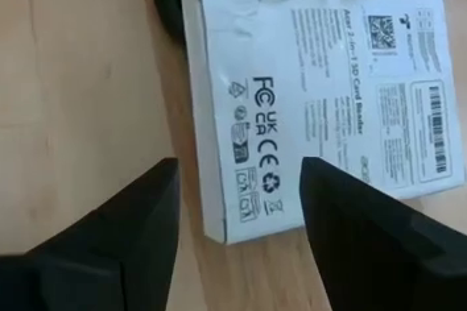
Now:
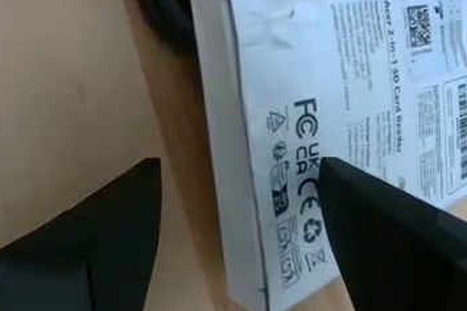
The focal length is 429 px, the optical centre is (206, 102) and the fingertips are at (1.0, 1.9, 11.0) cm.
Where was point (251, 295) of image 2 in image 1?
[216, 227]
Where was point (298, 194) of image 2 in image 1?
[258, 150]
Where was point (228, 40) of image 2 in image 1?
[200, 27]
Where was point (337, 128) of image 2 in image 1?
[293, 103]
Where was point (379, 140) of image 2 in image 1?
[338, 120]
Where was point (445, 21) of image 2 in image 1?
[413, 31]
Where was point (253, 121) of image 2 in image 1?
[217, 87]
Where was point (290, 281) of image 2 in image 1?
[248, 217]
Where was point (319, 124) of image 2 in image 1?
[276, 97]
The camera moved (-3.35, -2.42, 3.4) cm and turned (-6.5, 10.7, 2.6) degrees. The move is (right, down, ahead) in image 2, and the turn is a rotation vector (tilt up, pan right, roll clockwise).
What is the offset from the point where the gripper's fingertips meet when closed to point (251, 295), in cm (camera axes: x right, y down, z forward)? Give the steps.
Match in image 1: (216, 227)
Lens distortion: small
With the camera's turn undone = (216, 227) rotated by (6.5, -10.7, -2.6) degrees = (141, 178)
Parallax in y = 178 - 295 = -117 px
Pixels from centre = 178 - 102 = 76 px
Depth = (focal length × move down - pixels from centre × move ahead) / parallax = (429 × (-2.42) - 76 × 3.4) / (-117) = (-1038.18 - 258.4) / (-117) = -1296.58 / (-117) = 11.1 cm
Right of the camera = (x - centre x) × depth / focal length = (251 - 206) × 11.1 / 429 = 1.2 cm
Down from the camera = (y - centre y) × depth / focal length = (295 - 102) × 11.1 / 429 = 5.0 cm
From the fingertips = (right, down, depth) - fingertips = (1.2, 5.0, 11.1) - (1.0, 1.9, 11.0) = (0.2, 3.1, 0.1) cm
Between the fingers? no
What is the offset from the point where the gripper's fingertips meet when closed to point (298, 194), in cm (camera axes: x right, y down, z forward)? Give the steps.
Match in image 1: (258, 150)
Lens distortion: small
With the camera's turn undone = (258, 150) rotated by (6.5, -10.7, -2.6) degrees = (178, 100)
Parallax in x = 178 - 298 = -120 px
Pixels from centre = 178 - 206 = -28 px
Depth = (focal length × move right - pixels from centre × move ahead) / parallax = (429 × (-3.35) - (-28) × 3.4) / (-120) = (-1437.15 - (-95.2)) / (-120) = -1341.95 / (-120) = 11.2 cm
Right of the camera = (x - centre x) × depth / focal length = (298 - 206) × 11.2 / 429 = 2.4 cm
Down from the camera = (y - centre y) × depth / focal length = (194 - 102) × 11.2 / 429 = 2.4 cm
From the fingertips = (right, down, depth) - fingertips = (2.4, 2.4, 11.2) - (1.0, 1.9, 11.0) = (1.4, 0.5, 0.2) cm
Between the fingers? yes
